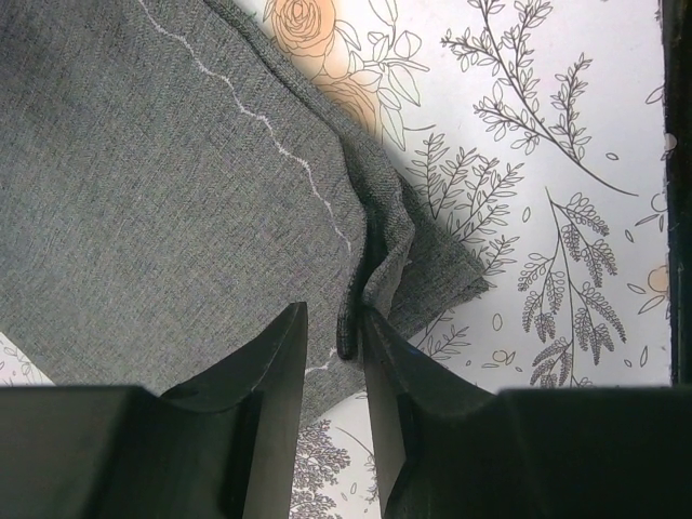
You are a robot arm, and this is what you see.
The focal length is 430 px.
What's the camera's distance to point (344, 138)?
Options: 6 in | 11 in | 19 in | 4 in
6 in

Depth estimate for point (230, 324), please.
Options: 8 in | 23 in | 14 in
8 in

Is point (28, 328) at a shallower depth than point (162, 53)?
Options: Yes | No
No

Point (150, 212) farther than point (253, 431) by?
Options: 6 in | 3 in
6 in

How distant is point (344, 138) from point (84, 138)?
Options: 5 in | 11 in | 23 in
5 in

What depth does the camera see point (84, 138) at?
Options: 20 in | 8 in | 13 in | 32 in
8 in

